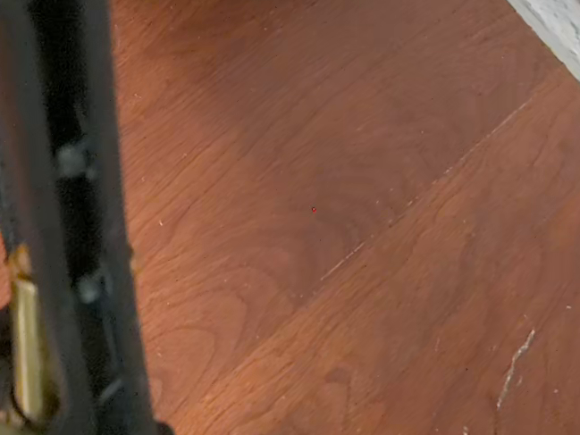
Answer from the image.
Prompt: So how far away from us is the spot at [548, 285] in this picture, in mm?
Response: 449 mm

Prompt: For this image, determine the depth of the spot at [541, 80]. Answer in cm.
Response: 48.8 cm

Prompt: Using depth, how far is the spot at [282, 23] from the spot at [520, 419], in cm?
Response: 25.6 cm

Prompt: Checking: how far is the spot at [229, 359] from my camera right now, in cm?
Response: 34.9 cm

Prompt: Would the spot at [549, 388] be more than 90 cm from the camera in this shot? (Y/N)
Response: N

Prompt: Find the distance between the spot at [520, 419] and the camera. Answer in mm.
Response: 418 mm

